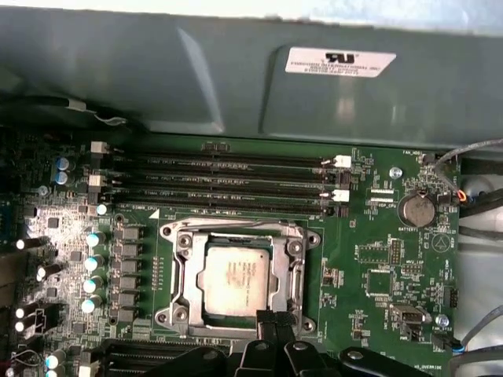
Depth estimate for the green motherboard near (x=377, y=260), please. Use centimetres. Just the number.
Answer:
20.2
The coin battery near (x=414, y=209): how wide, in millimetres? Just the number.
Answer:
22
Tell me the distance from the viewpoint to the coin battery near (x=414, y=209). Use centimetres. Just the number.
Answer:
19.7
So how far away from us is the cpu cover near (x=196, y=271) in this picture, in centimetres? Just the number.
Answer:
19.4
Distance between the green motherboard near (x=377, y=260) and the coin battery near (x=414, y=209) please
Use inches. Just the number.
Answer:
1.6
